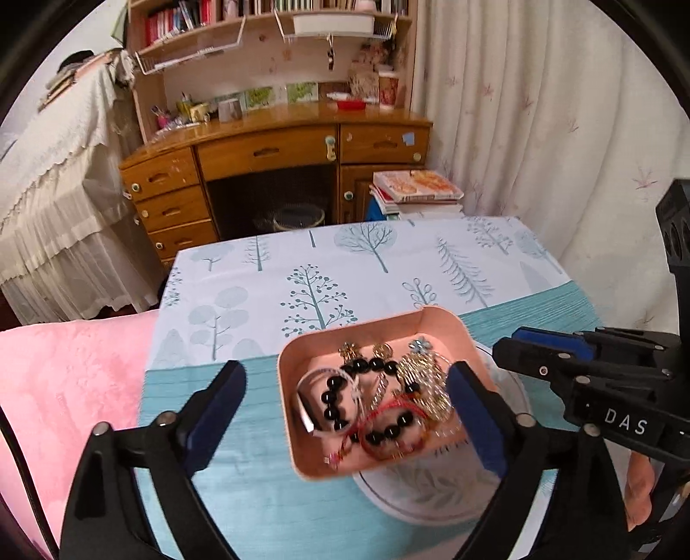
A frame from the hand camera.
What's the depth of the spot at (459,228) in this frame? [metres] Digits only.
0.422
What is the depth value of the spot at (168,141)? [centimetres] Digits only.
71.9
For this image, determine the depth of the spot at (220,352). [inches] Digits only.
10.5
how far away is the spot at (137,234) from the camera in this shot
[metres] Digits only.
0.897
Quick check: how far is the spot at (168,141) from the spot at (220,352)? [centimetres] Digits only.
93.8
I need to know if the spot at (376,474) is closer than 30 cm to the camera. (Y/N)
Y.
